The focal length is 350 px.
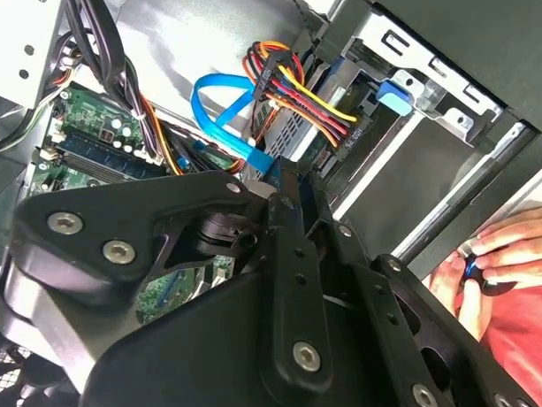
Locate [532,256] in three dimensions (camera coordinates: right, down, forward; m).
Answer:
(0.289, 0.058, 0.382)

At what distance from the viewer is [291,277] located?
83 mm

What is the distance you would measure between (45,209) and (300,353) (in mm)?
59

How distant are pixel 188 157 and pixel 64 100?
0.387 feet

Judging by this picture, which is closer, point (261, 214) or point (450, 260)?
point (261, 214)

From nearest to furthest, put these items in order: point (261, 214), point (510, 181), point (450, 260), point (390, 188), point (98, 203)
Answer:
point (98, 203) < point (261, 214) < point (510, 181) < point (390, 188) < point (450, 260)

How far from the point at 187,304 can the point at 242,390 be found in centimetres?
2.1

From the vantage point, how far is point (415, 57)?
14.2 centimetres

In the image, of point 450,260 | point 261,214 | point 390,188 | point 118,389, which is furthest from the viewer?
point 450,260

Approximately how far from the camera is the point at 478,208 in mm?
183

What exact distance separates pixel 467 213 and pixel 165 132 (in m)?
0.203

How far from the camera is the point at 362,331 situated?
0.280 ft

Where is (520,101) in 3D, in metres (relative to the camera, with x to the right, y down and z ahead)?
(0.110, -0.045, 0.153)

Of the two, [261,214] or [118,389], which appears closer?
[118,389]

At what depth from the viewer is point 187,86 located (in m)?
0.303

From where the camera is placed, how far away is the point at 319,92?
0.194 metres

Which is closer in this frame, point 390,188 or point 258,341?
point 258,341

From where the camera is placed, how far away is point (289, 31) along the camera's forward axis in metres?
0.286

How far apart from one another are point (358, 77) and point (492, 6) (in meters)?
0.059

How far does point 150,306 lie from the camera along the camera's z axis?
16.61 inches

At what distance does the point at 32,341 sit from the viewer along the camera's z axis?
0.075m

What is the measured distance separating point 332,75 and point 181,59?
15.5cm

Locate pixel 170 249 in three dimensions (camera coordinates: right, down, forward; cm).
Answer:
(-2.8, 1.3, 9.9)
